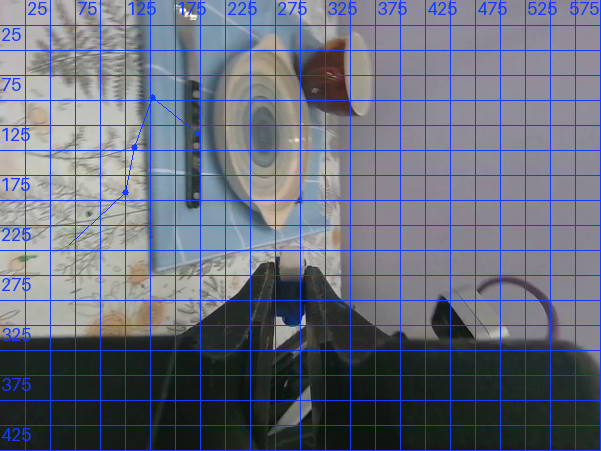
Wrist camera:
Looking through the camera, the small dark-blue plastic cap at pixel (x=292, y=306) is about 145 mm away.
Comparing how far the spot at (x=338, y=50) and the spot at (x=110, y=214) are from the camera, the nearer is the spot at (x=110, y=214).
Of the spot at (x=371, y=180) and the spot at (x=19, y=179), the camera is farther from the spot at (x=371, y=180).
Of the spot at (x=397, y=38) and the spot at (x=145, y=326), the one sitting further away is the spot at (x=397, y=38).
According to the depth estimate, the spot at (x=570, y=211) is 567 mm from the camera.
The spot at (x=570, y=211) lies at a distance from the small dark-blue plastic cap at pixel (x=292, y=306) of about 606 mm.
